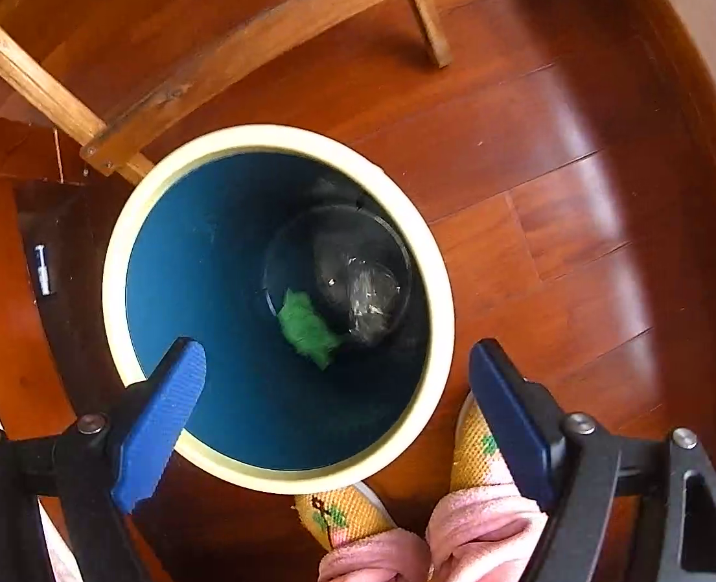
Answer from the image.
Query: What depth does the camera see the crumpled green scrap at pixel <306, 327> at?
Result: 45.1 cm
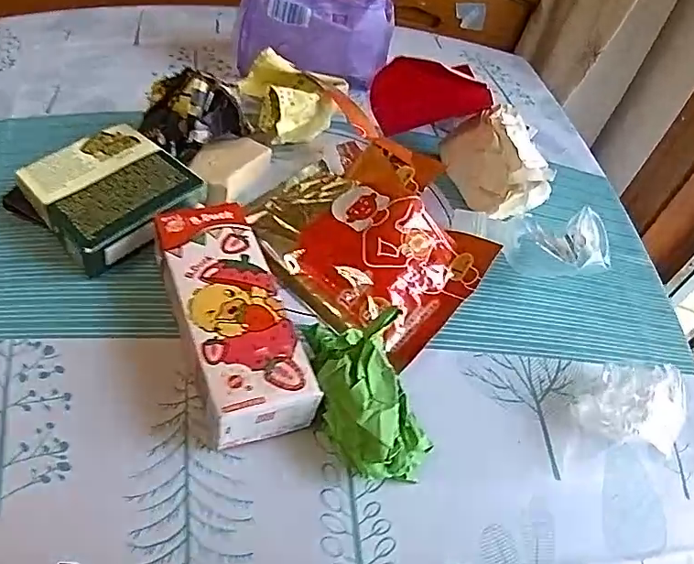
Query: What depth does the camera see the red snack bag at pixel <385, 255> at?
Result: 32.8 cm
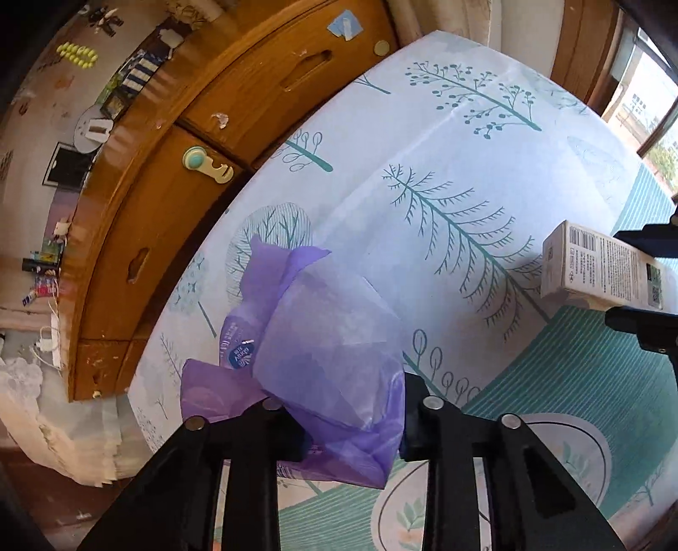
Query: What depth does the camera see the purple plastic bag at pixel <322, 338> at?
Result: 7.9 cm
